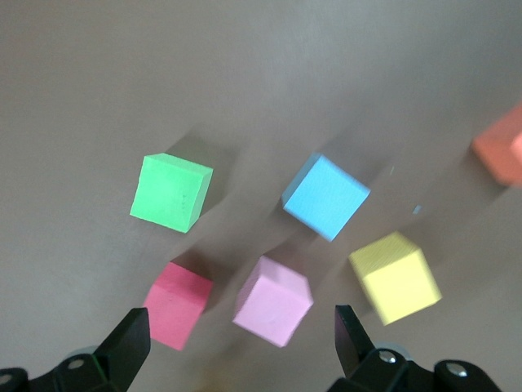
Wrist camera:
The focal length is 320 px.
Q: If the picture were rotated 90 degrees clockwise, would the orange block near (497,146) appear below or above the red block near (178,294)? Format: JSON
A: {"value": "below"}
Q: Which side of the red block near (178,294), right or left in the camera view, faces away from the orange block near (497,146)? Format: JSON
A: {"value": "left"}
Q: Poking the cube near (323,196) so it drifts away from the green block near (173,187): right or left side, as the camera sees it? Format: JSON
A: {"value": "left"}
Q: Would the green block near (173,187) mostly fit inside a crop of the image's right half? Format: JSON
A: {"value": "no"}
